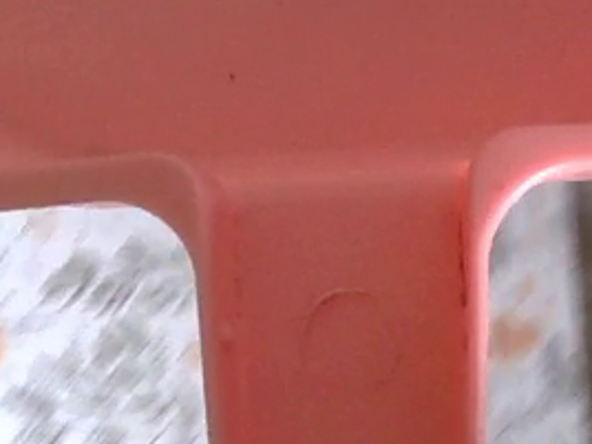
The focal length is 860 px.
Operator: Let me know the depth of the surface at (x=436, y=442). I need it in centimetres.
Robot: I'd estimate 7.1 centimetres.
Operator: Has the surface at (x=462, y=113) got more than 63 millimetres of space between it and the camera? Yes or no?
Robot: yes
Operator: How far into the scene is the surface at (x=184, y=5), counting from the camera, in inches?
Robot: It's about 4.3 inches away.
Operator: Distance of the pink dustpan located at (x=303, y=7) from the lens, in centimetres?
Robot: The camera is 10.8 centimetres from the pink dustpan located at (x=303, y=7).
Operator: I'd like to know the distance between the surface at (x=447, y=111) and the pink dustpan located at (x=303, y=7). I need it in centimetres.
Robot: roughly 2.1 centimetres
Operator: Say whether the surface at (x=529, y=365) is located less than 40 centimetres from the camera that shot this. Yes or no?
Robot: no
